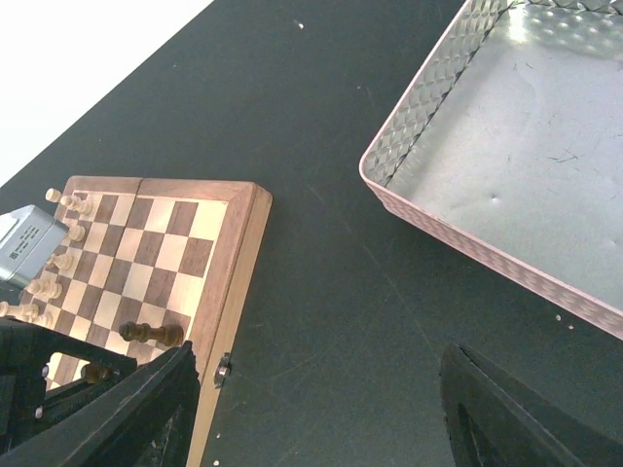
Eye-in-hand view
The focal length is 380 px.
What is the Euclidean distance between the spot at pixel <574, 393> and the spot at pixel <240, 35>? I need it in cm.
42.6 cm

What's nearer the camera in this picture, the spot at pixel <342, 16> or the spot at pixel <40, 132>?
the spot at pixel <342, 16>

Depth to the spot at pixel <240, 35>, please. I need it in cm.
41.4 cm

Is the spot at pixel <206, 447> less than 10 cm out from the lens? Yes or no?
no

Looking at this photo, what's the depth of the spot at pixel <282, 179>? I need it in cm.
32.1 cm

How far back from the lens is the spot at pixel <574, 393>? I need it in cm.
18.9 cm

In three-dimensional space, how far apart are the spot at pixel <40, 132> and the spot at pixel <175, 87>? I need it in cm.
28.9 cm

